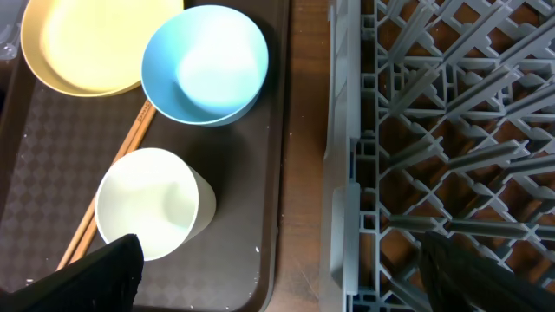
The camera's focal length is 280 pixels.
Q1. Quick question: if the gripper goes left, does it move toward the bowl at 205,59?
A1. Yep

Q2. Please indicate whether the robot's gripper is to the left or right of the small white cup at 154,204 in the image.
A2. right

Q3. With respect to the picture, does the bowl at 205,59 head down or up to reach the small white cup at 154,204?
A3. down

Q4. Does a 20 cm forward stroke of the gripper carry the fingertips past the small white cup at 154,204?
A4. Yep

